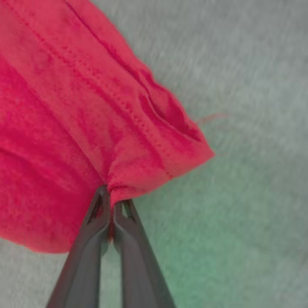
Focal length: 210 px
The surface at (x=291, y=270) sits 0.10 m from the camera.
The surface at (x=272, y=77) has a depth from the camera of 0.10 m.
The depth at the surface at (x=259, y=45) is 0.10 m.
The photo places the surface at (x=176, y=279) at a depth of 0.10 m.
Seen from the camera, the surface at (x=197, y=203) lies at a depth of 0.10 m.
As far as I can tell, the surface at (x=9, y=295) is 0.10 m from the camera.
